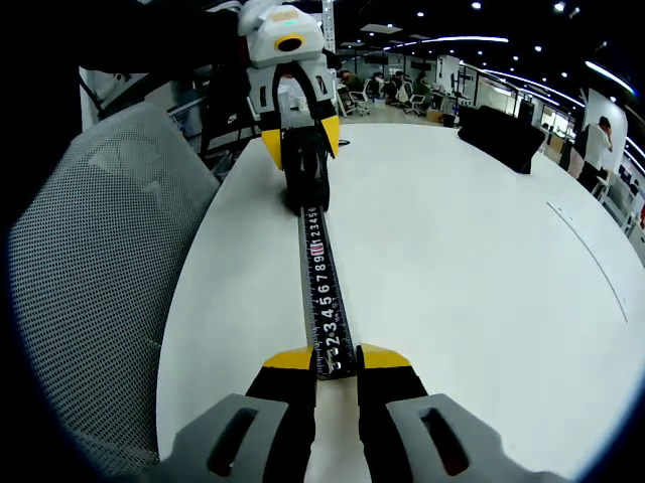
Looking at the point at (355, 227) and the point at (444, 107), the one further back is the point at (444, 107).
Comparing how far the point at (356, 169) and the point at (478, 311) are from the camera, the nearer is the point at (478, 311).
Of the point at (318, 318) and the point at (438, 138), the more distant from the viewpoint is the point at (438, 138).
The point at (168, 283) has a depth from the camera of 18 cm.
